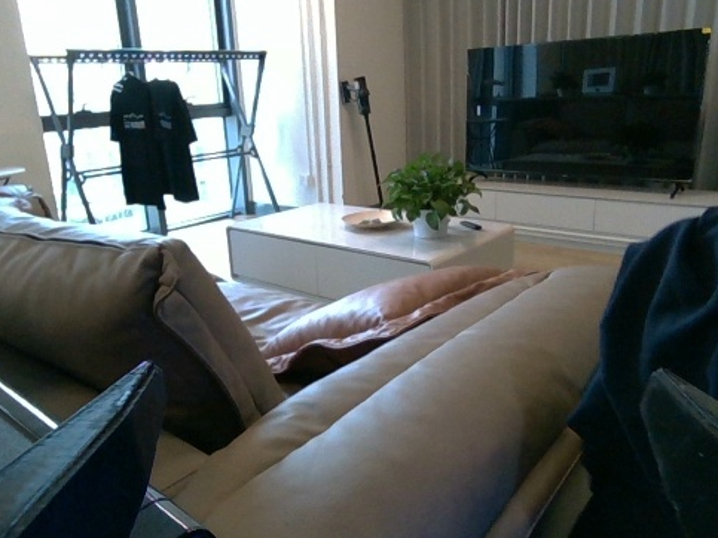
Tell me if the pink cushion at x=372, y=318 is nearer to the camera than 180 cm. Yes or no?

yes

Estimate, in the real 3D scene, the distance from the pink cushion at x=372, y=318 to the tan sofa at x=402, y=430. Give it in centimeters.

45.3 cm

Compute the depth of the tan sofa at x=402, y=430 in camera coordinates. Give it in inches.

21.1 in

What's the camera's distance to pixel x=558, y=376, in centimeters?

68.2 cm

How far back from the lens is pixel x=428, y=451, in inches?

20.3 in

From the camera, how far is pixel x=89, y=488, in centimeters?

7.4 cm

